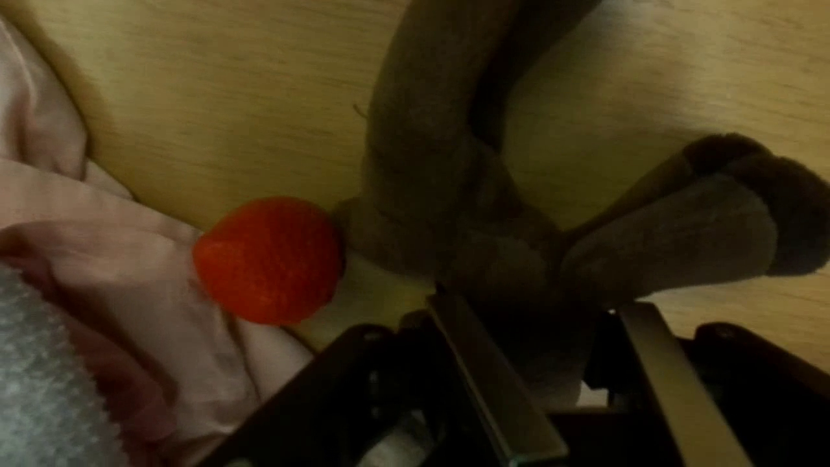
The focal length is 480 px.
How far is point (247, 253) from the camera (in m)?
0.14
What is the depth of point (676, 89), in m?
0.16
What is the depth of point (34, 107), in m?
0.17
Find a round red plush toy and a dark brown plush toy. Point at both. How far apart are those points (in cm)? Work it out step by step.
Round red plush toy: pixel (269, 253), depth ~ 14.1 cm
Dark brown plush toy: pixel (722, 218), depth ~ 11.2 cm
Gap across the image ~ 11.6 cm
Depth gap = 14.1 - 11.2 = 2.9 cm
Total distance = sqrt(gap across the image**2 + depth gap**2) = sqrt(11.6**2 + 2.9**2) = 12.0 cm
